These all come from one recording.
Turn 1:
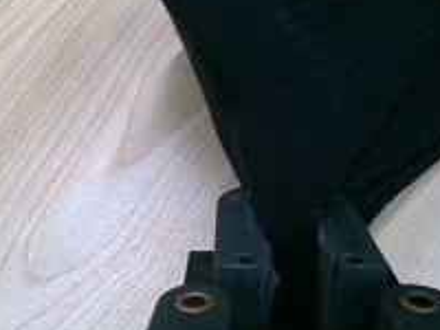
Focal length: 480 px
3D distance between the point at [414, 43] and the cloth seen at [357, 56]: 2 cm
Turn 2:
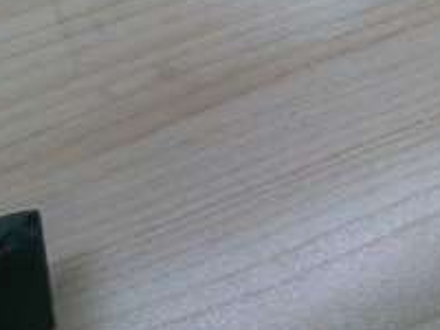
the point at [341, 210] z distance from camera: 11 cm
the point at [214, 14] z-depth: 14 cm
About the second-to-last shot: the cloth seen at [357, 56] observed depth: 11 cm
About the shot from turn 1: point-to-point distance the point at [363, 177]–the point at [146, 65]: 8 cm
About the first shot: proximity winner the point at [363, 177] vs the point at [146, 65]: The point at [363, 177]
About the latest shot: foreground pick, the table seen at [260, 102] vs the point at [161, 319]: The point at [161, 319]
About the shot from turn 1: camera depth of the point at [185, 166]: 15 cm
